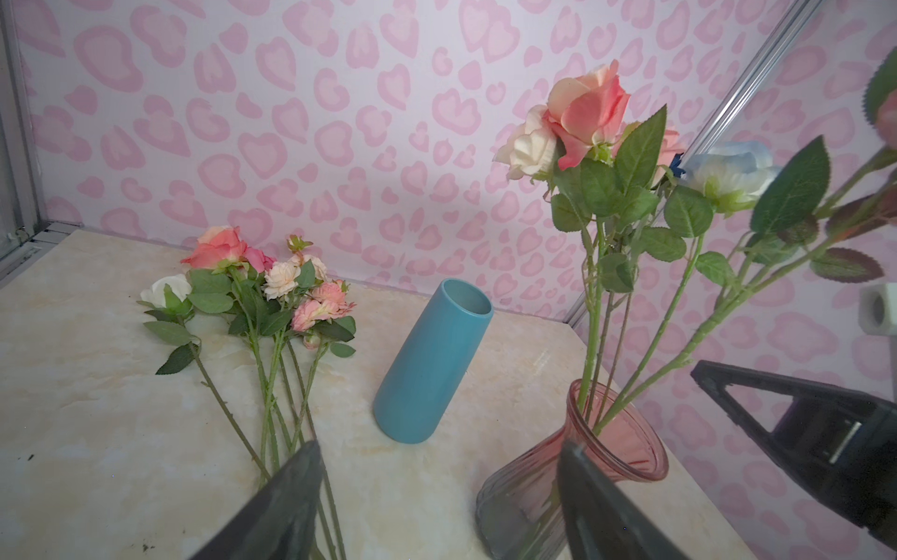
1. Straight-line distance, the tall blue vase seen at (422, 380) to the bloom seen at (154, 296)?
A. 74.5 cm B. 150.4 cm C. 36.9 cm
C.
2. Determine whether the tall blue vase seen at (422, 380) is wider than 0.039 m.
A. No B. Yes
B.
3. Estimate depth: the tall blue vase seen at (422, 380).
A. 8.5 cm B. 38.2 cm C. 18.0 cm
B.
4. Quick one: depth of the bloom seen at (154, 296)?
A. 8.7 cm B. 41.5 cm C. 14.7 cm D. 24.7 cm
B.
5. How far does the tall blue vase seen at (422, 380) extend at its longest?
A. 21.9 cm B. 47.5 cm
A.
